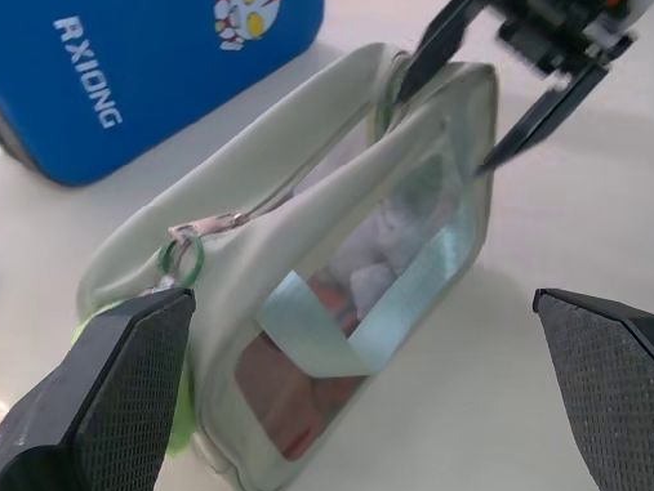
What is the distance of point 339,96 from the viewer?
270mm

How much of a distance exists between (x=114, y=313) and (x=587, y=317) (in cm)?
7.8

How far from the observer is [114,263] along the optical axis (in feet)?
0.680

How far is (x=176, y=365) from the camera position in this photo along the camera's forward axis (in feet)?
0.281

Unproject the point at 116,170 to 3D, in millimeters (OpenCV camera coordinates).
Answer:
(-193, -69, 467)

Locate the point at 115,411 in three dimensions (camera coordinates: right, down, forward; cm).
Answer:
(-2.7, 2.2, 6.4)

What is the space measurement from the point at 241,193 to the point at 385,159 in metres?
0.070

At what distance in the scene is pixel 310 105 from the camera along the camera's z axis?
0.263 metres

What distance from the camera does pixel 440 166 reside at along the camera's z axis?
274 millimetres

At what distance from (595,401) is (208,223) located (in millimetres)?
159

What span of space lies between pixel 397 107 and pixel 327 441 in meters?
0.184

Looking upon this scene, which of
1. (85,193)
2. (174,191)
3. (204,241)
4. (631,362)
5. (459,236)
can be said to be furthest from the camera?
(85,193)

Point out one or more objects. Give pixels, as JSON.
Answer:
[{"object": "keychain", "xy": [178, 434]}]

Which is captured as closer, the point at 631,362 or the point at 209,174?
the point at 631,362

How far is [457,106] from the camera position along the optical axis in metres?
0.252

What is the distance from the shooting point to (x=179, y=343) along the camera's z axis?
0.293 feet

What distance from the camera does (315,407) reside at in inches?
10.82

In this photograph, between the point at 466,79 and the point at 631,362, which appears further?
the point at 466,79
